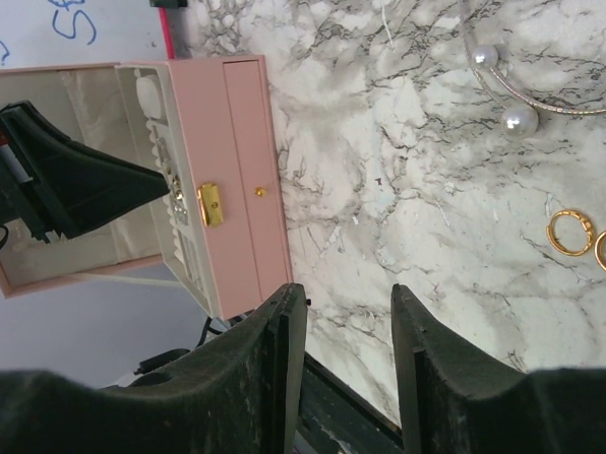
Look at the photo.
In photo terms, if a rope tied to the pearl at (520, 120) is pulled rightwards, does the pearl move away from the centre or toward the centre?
away from the centre
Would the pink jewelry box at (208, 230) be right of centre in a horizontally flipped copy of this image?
yes
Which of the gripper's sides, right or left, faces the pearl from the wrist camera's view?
right
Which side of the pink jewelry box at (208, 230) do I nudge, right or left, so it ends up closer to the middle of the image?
left
